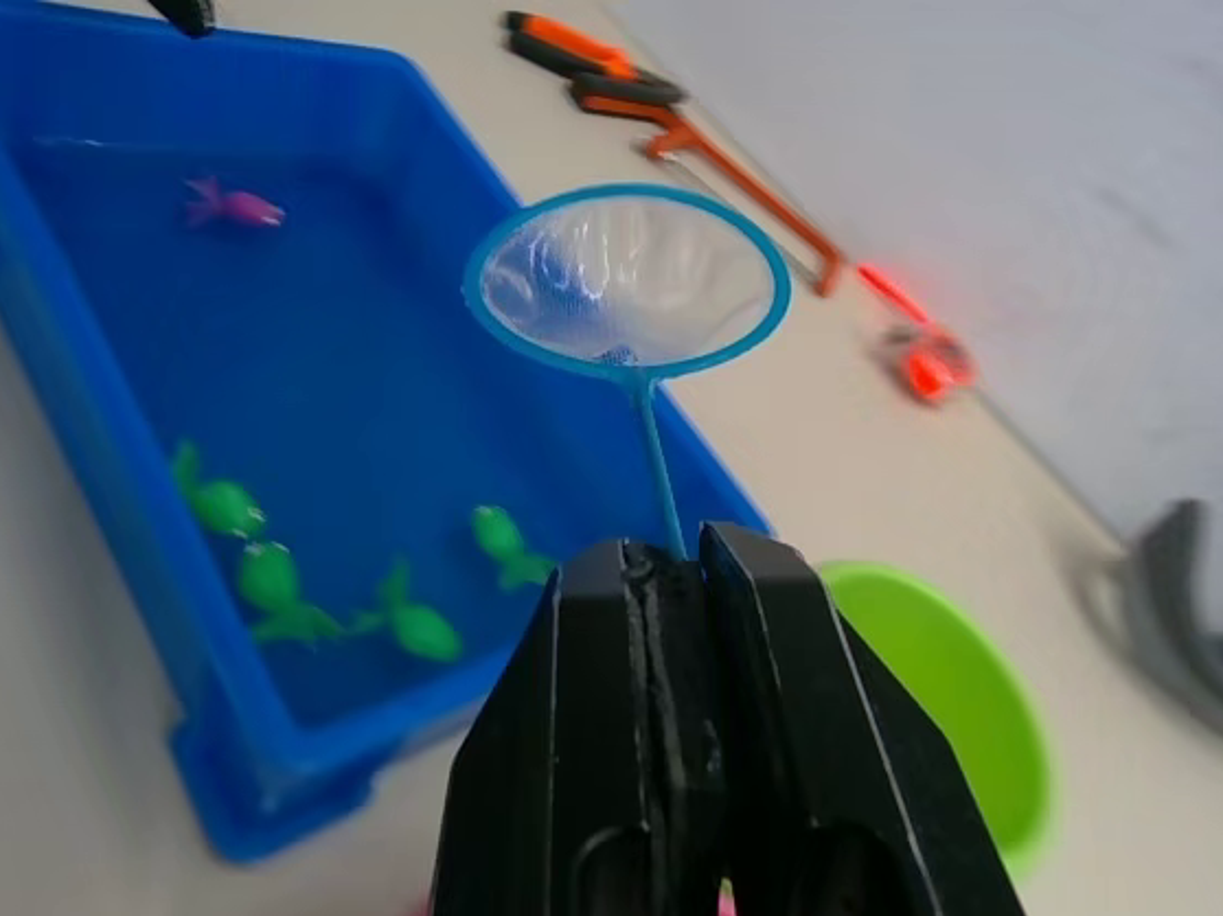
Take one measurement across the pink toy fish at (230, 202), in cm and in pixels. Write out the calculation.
Actual span ≈ 3.2 cm
Endpoints: (187, 202), (270, 202)
Span in the image = 270 - 187 = 83 px
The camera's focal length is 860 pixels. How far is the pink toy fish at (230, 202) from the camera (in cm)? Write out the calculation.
Distance = focal length × actual span / span in the image = 860 × 3.2 / 83 = 33.2 cm
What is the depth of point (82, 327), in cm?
24.6
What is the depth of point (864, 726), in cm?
6.3
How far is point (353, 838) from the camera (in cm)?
25.1
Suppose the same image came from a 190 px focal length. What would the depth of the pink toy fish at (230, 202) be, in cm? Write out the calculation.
Distance = focal length × actual span / span in the image = 190 × 3.2 / 83 = 7.3 cm
